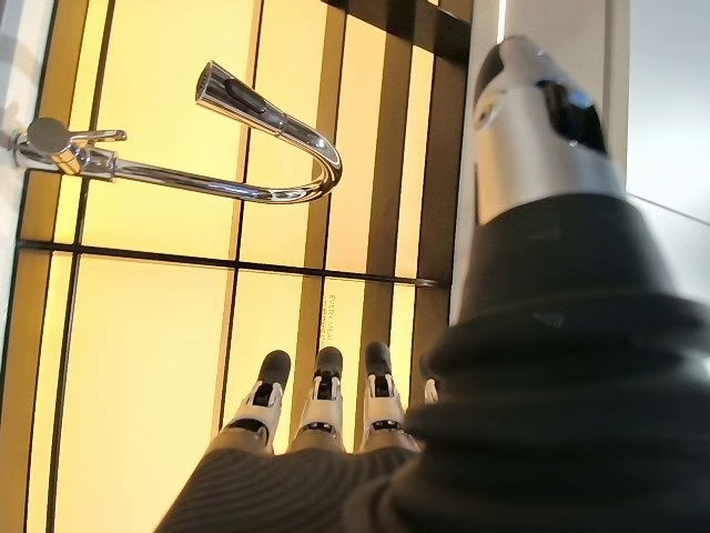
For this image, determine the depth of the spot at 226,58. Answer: 59.9 centimeters
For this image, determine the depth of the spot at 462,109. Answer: 74.9 centimeters
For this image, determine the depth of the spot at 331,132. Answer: 68.6 centimeters
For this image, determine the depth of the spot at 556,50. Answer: 55.6 centimeters
